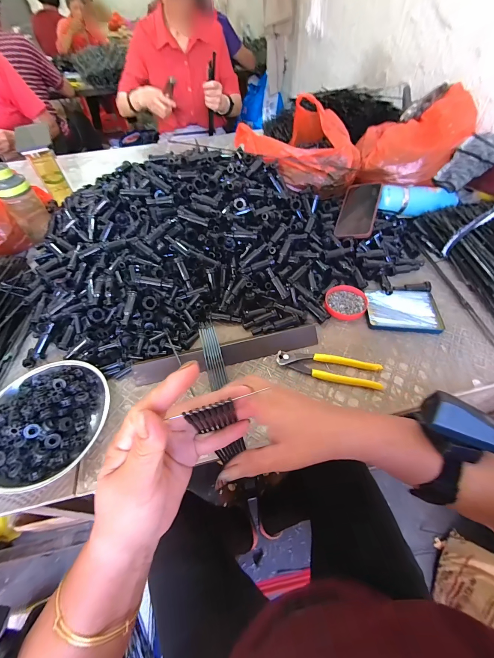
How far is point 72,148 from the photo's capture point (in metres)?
1.779

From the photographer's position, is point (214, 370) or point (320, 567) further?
point (320, 567)

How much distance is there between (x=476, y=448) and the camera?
0.773 feet

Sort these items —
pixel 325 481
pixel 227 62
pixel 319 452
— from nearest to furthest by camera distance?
pixel 319 452
pixel 325 481
pixel 227 62

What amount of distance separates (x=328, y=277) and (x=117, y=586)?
1.745 feet

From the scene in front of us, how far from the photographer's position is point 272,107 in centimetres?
192.3

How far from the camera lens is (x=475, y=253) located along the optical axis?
541 mm

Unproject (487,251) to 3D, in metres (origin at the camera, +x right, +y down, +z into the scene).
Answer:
(0.467, -0.150, 0.530)

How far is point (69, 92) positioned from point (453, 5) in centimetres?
214.3

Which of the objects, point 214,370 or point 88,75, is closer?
point 214,370

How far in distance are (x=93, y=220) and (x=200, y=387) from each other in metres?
0.451

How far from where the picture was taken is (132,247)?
0.539m

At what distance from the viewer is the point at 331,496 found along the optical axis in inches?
21.04

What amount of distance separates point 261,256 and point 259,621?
543mm

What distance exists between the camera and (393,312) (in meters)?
0.518

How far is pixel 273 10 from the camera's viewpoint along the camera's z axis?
1.574 metres

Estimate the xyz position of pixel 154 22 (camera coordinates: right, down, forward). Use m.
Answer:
(-0.375, -1.240, 1.103)

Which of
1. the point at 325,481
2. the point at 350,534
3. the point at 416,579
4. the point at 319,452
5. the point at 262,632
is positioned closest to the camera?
the point at 319,452

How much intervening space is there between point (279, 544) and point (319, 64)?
2293 mm

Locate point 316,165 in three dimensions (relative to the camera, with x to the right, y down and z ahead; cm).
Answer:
(16.7, -39.5, 65.9)

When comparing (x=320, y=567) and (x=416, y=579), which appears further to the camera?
(x=320, y=567)

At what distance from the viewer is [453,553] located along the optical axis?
87.5 cm

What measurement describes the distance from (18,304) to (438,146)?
99.3 cm
